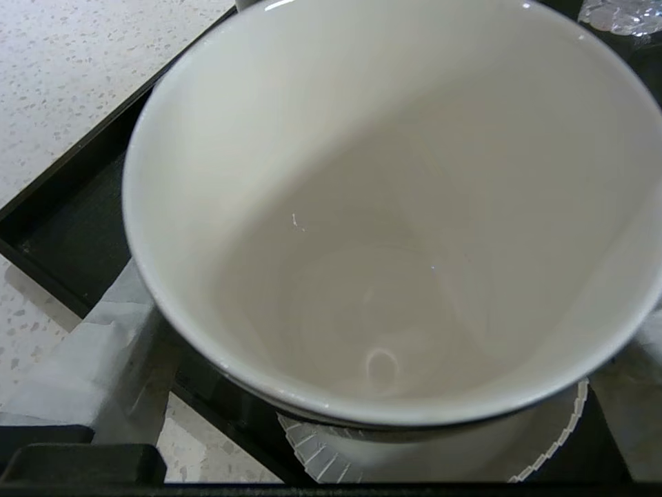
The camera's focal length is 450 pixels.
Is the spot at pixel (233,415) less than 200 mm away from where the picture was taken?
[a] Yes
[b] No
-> [a]
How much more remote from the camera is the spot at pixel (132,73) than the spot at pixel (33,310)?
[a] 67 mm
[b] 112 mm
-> [a]
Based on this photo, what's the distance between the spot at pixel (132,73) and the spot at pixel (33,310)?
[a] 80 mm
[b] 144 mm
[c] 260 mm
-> [b]
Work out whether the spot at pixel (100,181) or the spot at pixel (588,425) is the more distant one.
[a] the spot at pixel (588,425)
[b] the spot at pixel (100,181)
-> [b]
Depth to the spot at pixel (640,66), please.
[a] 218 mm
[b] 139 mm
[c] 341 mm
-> [a]
